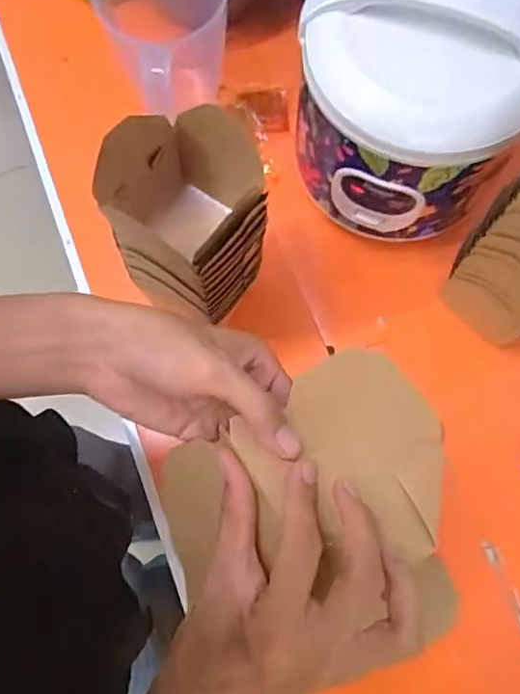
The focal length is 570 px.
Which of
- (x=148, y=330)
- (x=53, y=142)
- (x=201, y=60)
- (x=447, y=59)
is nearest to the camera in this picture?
(x=148, y=330)

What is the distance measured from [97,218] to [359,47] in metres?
0.641

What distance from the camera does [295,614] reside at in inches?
10.82

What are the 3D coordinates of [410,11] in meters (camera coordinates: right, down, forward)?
(0.138, -0.308, 0.536)

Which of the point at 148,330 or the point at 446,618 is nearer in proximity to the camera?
the point at 148,330

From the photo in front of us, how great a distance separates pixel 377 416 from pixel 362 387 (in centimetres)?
2.0

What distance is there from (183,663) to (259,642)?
5.3 centimetres

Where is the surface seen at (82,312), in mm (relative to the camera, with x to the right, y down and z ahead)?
(-104, -20, 336)

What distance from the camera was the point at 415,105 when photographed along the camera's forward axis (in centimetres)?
53.6

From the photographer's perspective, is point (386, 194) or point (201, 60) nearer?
point (386, 194)

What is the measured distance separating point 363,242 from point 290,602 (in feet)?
1.931

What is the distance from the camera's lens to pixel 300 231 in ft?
2.681

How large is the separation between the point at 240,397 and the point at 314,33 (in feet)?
1.393

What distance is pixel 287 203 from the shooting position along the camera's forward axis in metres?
0.790

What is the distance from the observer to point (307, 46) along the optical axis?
571 mm

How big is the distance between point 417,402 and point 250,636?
0.167m

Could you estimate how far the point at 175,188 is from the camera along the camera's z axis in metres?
0.561

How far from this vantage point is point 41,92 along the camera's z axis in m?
0.916

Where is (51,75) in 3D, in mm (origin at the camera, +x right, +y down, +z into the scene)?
(-317, -412, 881)

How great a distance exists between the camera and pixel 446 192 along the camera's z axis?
60.6 centimetres

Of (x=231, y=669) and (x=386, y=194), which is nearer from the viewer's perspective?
(x=231, y=669)

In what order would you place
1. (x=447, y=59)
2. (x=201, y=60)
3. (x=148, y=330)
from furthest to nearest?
(x=201, y=60)
(x=447, y=59)
(x=148, y=330)

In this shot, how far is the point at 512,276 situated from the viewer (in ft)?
1.839
